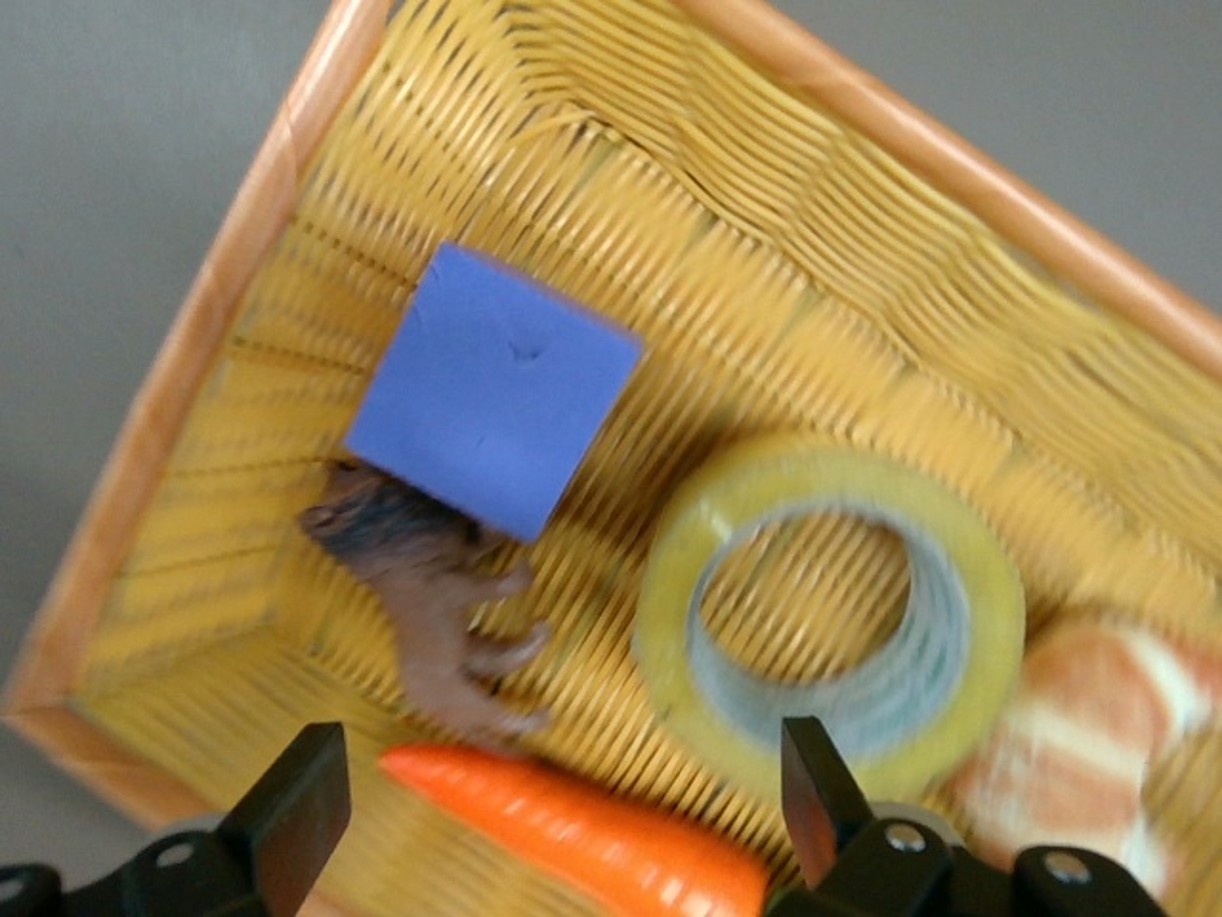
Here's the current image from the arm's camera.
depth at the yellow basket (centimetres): 22.8
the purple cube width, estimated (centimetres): 5.8
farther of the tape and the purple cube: tape
